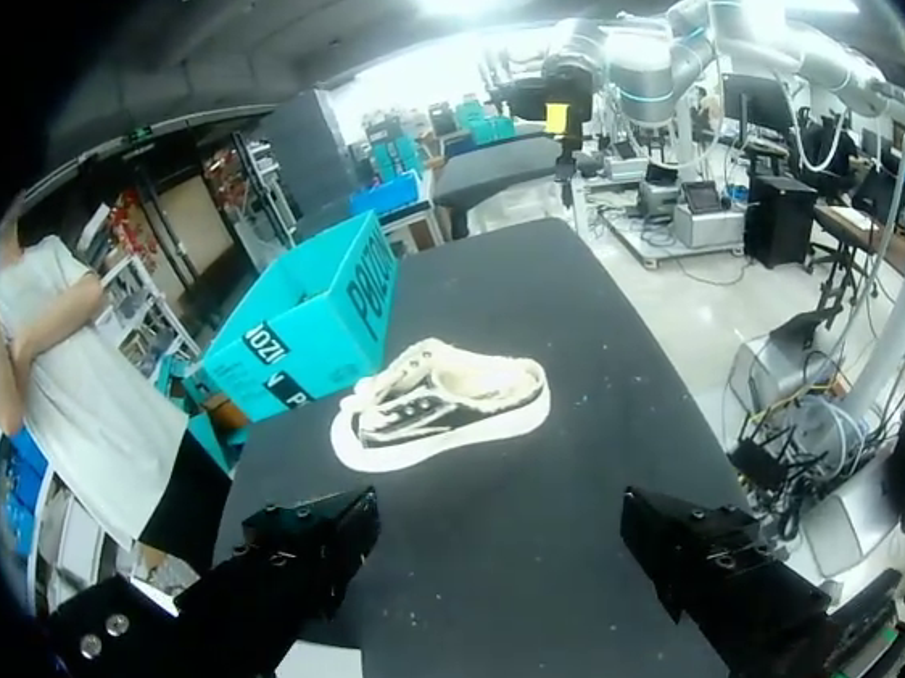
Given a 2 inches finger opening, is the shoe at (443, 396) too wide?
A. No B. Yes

B

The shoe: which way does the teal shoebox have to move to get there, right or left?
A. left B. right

B

